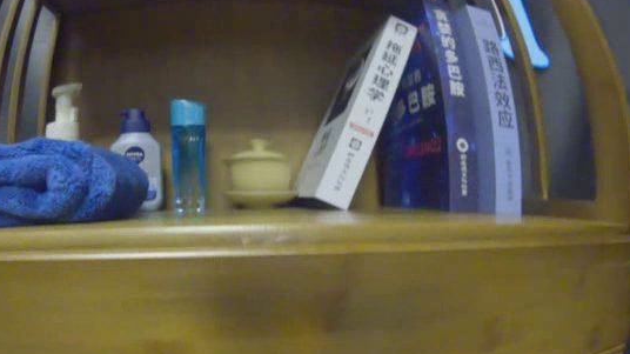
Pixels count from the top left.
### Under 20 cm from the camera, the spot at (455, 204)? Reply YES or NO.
NO.

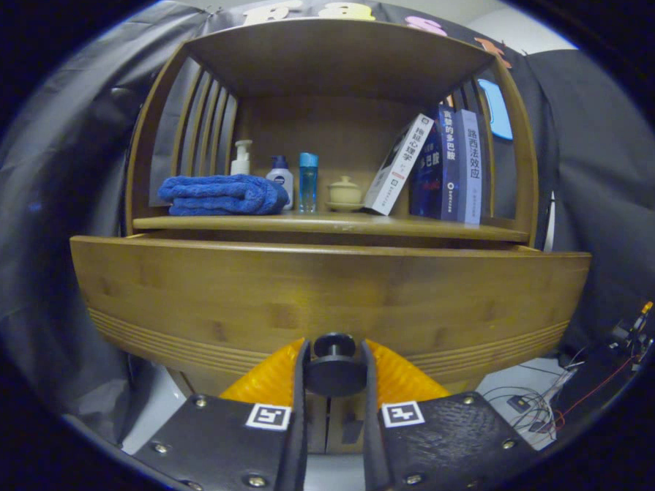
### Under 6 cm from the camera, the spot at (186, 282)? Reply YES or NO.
NO.

